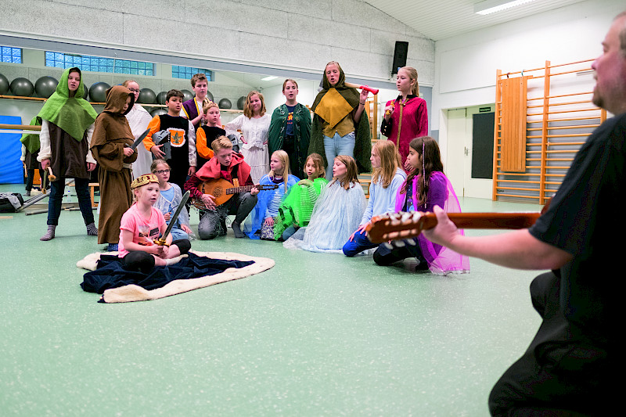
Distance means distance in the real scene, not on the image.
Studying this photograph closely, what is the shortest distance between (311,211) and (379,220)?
3.37 metres

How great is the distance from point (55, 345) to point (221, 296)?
0.88 meters

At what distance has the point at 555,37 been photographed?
828 cm

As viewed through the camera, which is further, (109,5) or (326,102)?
(109,5)

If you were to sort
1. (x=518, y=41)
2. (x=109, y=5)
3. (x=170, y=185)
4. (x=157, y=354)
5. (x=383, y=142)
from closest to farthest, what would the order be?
(x=157, y=354) < (x=383, y=142) < (x=170, y=185) < (x=109, y=5) < (x=518, y=41)

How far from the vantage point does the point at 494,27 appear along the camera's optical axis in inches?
366

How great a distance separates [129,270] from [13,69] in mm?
10854

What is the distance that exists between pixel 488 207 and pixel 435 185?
15.3 ft

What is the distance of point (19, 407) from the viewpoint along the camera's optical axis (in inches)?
52.3

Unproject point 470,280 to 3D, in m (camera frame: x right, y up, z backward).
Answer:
(0.96, -0.44, -2.96)

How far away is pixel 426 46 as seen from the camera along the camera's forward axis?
1027 centimetres

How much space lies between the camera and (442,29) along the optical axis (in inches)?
385

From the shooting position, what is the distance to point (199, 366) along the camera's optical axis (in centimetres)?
162

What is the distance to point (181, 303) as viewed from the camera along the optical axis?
2.39 metres

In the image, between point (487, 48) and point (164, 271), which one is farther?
point (487, 48)

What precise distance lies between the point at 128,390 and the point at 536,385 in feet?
3.63

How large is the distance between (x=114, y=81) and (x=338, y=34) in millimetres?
4085

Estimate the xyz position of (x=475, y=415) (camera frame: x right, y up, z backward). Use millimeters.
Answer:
(434, -555, -1303)

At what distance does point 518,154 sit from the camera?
28.6 feet

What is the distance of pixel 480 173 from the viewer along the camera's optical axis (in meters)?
9.75

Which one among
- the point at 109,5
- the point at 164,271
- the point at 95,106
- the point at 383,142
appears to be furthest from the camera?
the point at 95,106

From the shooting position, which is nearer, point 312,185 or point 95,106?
point 312,185

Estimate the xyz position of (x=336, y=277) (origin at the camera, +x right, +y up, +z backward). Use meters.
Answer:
(0.14, -0.42, -3.00)
